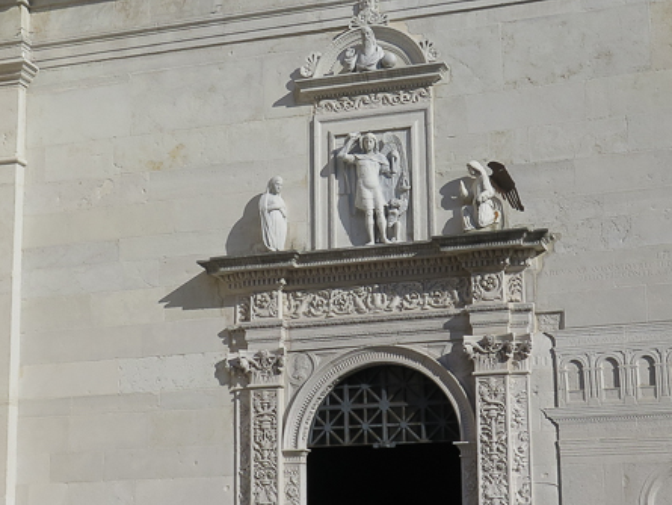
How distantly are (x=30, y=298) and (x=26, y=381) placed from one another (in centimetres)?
75

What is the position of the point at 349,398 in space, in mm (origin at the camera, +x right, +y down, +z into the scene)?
(113, 1212, 10313)

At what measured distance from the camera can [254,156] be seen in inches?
430

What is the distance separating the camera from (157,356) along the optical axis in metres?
10.8

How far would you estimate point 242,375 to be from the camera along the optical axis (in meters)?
10.5

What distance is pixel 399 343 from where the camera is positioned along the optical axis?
33.2ft

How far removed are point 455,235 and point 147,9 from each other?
3701 mm

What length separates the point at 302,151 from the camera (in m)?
10.8

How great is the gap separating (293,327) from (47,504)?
266 cm

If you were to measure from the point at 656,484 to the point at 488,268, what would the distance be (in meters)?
2.13

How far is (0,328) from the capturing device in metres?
11.2

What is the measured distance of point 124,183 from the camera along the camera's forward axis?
1129 cm

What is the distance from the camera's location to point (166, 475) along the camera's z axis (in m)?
10.5

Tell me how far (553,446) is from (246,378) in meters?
2.62

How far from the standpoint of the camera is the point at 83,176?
11430 millimetres

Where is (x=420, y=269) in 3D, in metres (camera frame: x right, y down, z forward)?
(0.69, 0.14, 10.17)

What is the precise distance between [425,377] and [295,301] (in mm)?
1279

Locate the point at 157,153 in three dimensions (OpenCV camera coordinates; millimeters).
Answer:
(-1583, -872, 11253)
